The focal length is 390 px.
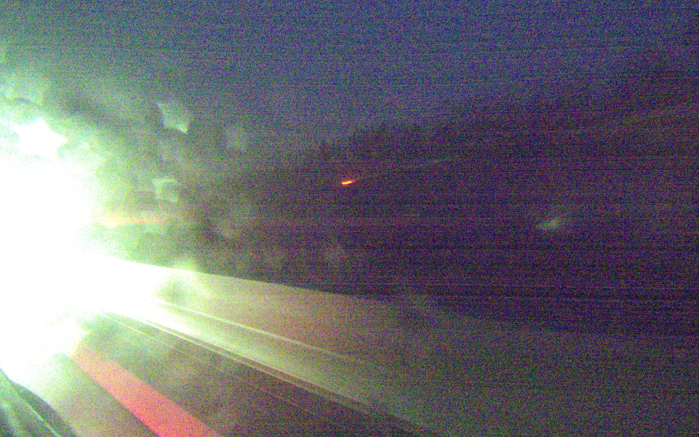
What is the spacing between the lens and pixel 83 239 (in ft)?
38.9

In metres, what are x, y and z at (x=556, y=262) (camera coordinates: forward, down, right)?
(3.18, 0.35, 1.71)

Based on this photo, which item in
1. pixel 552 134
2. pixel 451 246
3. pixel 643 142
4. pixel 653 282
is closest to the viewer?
pixel 653 282

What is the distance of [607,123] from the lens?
2735cm

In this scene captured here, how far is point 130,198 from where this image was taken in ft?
129

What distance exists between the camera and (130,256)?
765 cm

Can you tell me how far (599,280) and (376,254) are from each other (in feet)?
7.61

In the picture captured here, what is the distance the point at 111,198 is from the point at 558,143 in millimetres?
47283

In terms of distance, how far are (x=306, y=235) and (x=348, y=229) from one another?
2.42 feet

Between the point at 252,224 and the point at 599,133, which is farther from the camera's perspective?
the point at 252,224

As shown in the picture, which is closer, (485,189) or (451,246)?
(451,246)

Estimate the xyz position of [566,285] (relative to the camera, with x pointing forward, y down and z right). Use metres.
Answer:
(2.88, 0.49, 1.63)

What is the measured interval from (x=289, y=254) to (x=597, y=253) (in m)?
3.68

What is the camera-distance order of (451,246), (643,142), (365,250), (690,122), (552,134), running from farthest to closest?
(552,134) → (643,142) → (690,122) → (365,250) → (451,246)

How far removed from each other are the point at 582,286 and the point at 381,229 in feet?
8.52

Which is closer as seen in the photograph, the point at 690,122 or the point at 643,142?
the point at 690,122

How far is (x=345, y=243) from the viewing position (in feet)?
16.4

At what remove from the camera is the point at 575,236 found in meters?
3.54

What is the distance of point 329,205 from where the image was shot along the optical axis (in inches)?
214

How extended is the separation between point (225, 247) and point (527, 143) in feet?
98.5

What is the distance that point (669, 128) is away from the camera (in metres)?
24.5

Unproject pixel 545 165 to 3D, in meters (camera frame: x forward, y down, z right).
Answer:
(26.95, -3.60, 13.72)

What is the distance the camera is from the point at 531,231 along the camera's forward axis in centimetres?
389
